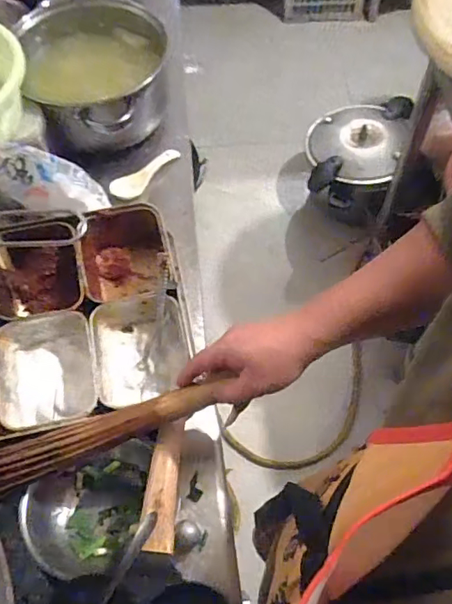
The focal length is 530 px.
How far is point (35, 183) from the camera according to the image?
27.06 inches

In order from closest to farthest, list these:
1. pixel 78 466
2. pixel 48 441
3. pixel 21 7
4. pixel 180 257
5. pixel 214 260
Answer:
pixel 48 441
pixel 78 466
pixel 180 257
pixel 21 7
pixel 214 260

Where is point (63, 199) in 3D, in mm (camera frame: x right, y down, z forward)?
(-206, -125, 705)

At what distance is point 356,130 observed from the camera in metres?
1.66

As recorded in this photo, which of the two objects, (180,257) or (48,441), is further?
(180,257)

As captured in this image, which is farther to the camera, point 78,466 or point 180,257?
point 180,257

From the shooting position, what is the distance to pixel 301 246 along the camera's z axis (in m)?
1.70

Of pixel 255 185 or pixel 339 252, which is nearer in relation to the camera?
pixel 339 252

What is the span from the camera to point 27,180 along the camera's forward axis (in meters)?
0.68

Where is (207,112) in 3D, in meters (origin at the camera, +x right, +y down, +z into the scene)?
(-0.059, -0.627, 1.887)

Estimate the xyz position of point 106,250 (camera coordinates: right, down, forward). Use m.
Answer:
(-0.161, -0.065, 0.743)

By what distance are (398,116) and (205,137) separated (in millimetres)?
635

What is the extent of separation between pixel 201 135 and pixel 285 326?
1520 mm

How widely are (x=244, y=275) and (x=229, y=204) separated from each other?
0.988 ft

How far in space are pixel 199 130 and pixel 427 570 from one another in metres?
1.78

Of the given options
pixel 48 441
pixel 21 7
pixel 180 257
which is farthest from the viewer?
pixel 21 7

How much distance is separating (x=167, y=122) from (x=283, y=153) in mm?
1205

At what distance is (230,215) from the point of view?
5.864 ft

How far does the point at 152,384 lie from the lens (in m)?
0.64

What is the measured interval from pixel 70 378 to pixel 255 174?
55.85 inches

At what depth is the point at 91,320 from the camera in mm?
628

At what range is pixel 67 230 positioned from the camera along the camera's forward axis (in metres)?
0.71

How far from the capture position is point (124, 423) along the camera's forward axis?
52.7 centimetres
